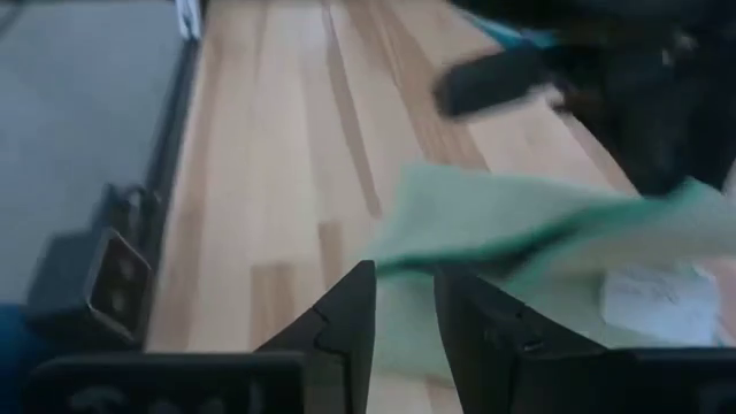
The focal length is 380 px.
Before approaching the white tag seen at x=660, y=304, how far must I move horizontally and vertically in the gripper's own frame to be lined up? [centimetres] Shift 16.0 centimetres to the right and 7.3 centimetres down.
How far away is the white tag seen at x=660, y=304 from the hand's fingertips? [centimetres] The gap is 19.7 centimetres.
